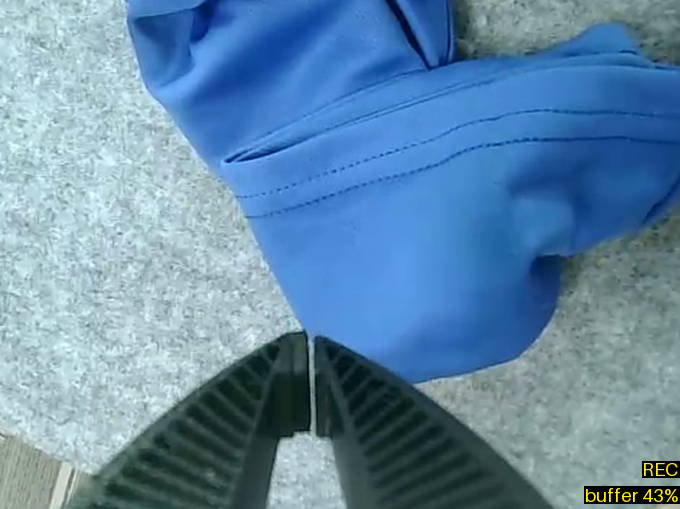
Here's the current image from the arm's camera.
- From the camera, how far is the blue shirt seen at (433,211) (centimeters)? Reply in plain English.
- The blue shirt seen at (433,211) appears at a camera distance of 17.3 centimetres.
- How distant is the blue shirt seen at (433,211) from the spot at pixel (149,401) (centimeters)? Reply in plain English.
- The straight-line distance between the spot at pixel (149,401) and the blue shirt seen at (433,211) is 15.0 centimetres.
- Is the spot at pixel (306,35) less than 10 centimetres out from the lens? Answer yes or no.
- no
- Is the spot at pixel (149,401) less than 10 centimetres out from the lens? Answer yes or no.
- no
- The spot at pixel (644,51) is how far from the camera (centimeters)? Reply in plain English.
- The camera depth at the spot at pixel (644,51) is 19.6 centimetres.
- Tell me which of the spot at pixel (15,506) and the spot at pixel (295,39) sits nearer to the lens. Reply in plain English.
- Of the spot at pixel (15,506) and the spot at pixel (295,39), the camera is closer to the spot at pixel (295,39).
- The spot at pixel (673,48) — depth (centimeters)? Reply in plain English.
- The photo places the spot at pixel (673,48) at a depth of 19.4 centimetres.
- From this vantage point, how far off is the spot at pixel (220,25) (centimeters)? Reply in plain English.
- The camera is separated from the spot at pixel (220,25) by 18.7 centimetres.
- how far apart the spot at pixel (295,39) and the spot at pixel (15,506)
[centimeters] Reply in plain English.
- In the real scene, the spot at pixel (295,39) and the spot at pixel (15,506) are separated by 120.8 centimetres, point to point.
